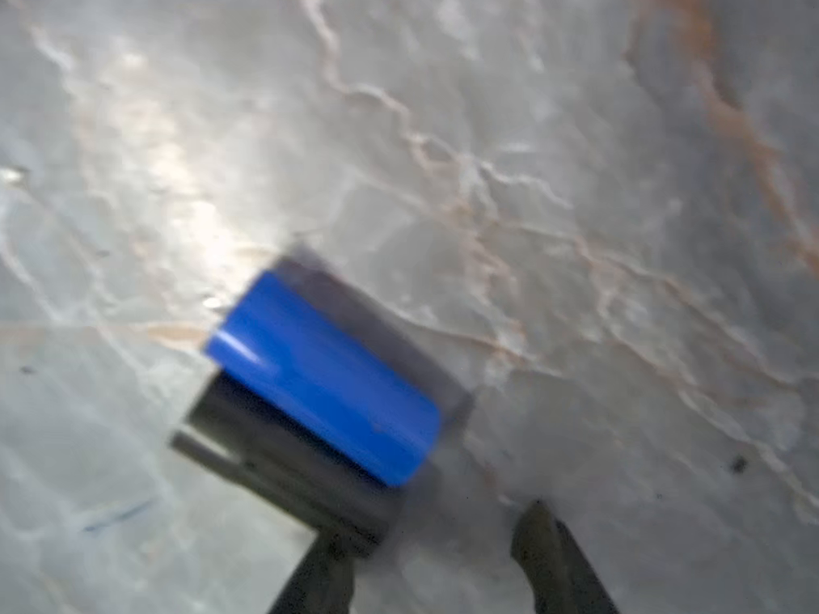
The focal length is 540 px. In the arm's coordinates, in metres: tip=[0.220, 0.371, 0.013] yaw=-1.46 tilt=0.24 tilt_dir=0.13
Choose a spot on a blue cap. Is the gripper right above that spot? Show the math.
Blue cap: at (329, 386)
Spot straight below the gripper: (436, 545)
Error right in the picture: about -0.015 m
Error up in the picture: about 0.034 m
Picture right, in the arm's axes = (cos(yaw), sin(yaw)) = (cos(-1.46), sin(-1.46)) = (0.111, -0.994)
Picture up, in the arm's axes = (-sin(yaw), cos(yaw)) = (0.994, 0.111)
Move = error right * picture right + error up * picture up = -0.015 * (0.111, -0.994) + 0.034 * (0.994, 0.111) = (0.032, 0.019) m
Goal = tip + move = (0.220, 0.371) + (0.032, 0.019) = (0.252, 0.390) m
Length of the move = sqrt(0.032^2 + 0.019^2) = 0.037 m
Lined up (within 0.02 m)? 0.037 >= 0.02, so no
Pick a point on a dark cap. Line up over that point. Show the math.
Dark cap: at (277, 462)
Spot straight below the gripper: (436, 545)
Error right in the picture: about -0.024 m
Error up in the picture: about 0.023 m
Picture right, in the arm's axes = (cos(yaw), sin(yaw)) = (cos(-1.46), sin(-1.46)) = (0.111, -0.994)
Picture up, in the arm's axes = (-sin(yaw), cos(yaw)) = (0.994, 0.111)
Move = error right * picture right + error up * picture up = -0.024 * (0.111, -0.994) + 0.023 * (0.994, 0.111) = (0.020, 0.026) m
Goal = tip + move = (0.220, 0.371) + (0.020, 0.026) = (0.240, 0.397) m
Length of the move = sqrt(0.020^2 + 0.026^2) = 0.033 m
Already lined up (within 0.02 m)? 0.033 >= 0.02, so no
